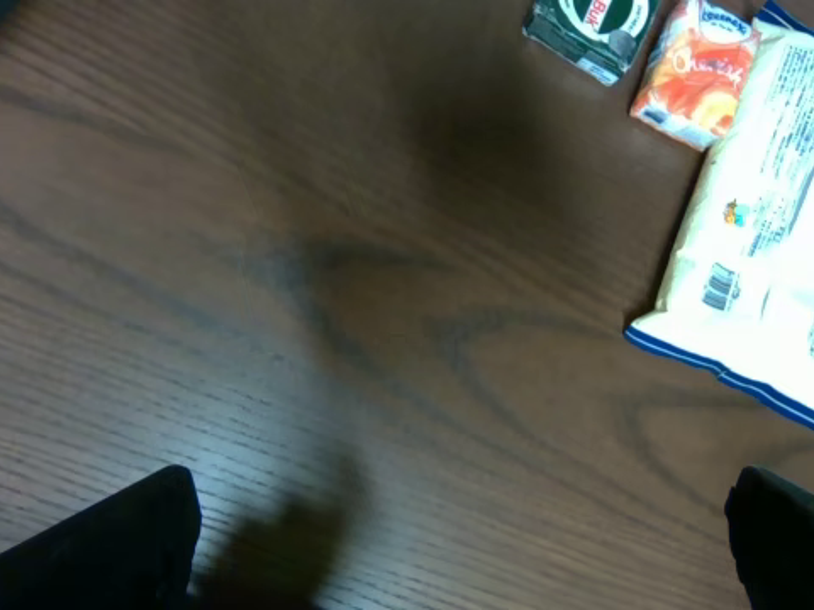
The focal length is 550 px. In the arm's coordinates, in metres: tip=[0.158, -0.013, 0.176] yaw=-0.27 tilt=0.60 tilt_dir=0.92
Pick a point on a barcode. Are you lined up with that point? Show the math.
Barcode: pixel (719, 287)
Spot straight below the gripper: (362, 406)
Offset right in the picture ≈ 0.184 m
Offset up in the picture ≈ 0.065 m
Picture right, in the arm's axes = (cos(yaw), sin(yaw)) = (cos(-0.27), sin(-0.27)) = (0.964, -0.267)
Picture up, in the arm's axes = (-sin(yaw), cos(yaw)) = (0.267, 0.964)
Move = offset right · picture right + offset up · picture up = 0.184 · (0.964, -0.267) + 0.065 · (0.267, 0.964) = (0.195, 0.014) m
Goal = tip + move = (0.158, -0.013) + (0.195, 0.014) = (0.353, 0.001) m
Distance to move = √(0.195² + 0.014²) = 0.196 m
Lined up (within 0.02 m)? 0.196 ≥ 0.02, so no
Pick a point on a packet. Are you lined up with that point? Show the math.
Packet: pixel (704, 51)
Spot straight below the gripper: (362, 406)
Offset right in the picture ≈ 0.178 m
Offset up in the picture ≈ 0.194 m
Picture right, in the arm's axes = (cos(yaw), sin(yaw)) = (cos(-0.27), sin(-0.27)) = (0.964, -0.267)
Picture up, in the arm's axes = (-sin(yaw), cos(yaw)) = (0.267, 0.964)
Move = offset right · picture right + offset up · picture up = 0.178 · (0.964, -0.267) + 0.194 · (0.267, 0.964) = (0.223, 0.139) m
Goal = tip + move = (0.158, -0.013) + (0.223, 0.139) = (0.381, 0.126) m
Distance to move = √(0.223² + 0.139²) = 0.263 m
Lined up (within 0.02 m)? 0.263 ≥ 0.02, so no
